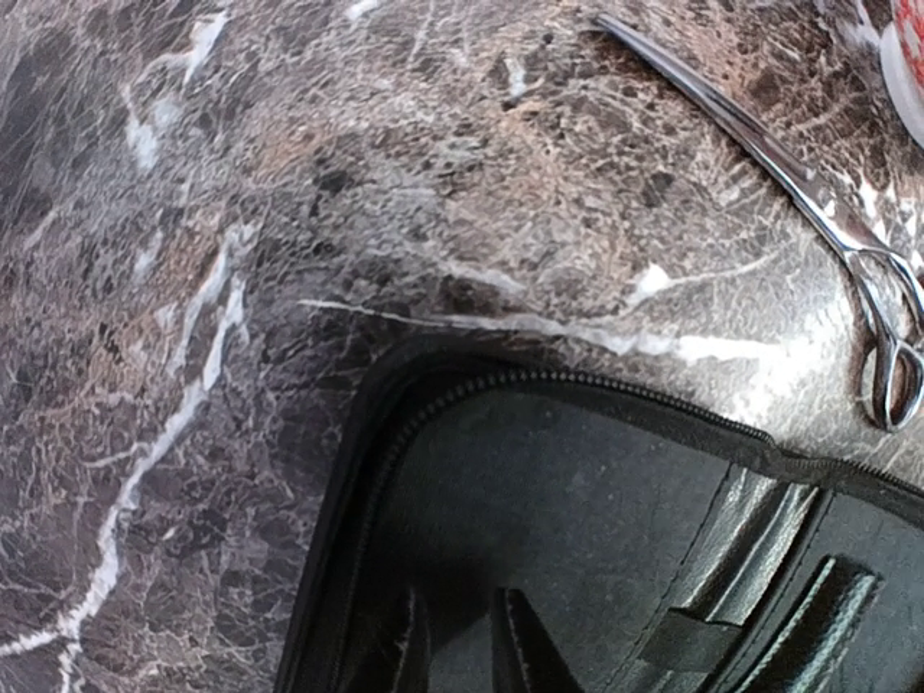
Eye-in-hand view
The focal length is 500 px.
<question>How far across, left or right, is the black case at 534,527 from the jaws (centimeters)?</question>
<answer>1.6 centimeters right</answer>
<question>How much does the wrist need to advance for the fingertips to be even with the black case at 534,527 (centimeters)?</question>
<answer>1.7 centimeters</answer>
